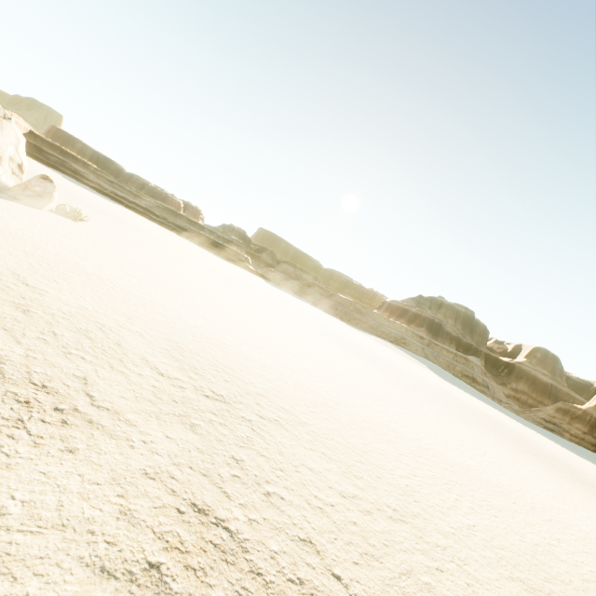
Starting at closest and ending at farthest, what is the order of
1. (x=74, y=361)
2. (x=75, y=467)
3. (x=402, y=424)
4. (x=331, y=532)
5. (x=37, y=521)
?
1. (x=37, y=521)
2. (x=75, y=467)
3. (x=331, y=532)
4. (x=74, y=361)
5. (x=402, y=424)

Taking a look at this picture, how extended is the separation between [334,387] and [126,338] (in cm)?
726

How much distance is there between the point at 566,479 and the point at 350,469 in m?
20.8

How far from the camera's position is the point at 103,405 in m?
3.93

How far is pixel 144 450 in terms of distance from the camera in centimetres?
355

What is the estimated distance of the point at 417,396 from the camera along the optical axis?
19.8 meters

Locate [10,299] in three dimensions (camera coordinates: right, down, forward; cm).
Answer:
(-516, 3, 536)

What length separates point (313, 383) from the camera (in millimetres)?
10078

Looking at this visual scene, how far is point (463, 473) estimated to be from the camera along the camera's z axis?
348 inches

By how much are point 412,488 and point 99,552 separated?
582cm

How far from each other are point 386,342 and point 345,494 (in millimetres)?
76470

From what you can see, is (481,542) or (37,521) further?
(481,542)

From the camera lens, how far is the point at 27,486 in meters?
2.52

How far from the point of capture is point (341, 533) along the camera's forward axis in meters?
3.87

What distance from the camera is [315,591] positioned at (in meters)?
2.91

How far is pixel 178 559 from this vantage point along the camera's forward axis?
2570 millimetres

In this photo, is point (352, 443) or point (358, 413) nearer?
point (352, 443)

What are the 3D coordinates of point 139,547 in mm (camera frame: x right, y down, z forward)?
(-1336, 2096, 2508)

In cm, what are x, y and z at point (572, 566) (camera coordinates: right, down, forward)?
(591, 579, 643)

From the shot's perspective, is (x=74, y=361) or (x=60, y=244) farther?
(x=60, y=244)

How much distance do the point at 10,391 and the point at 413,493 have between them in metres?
6.82

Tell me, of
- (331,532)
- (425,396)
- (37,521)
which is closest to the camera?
(37,521)

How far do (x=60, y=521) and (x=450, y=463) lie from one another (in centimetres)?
1001
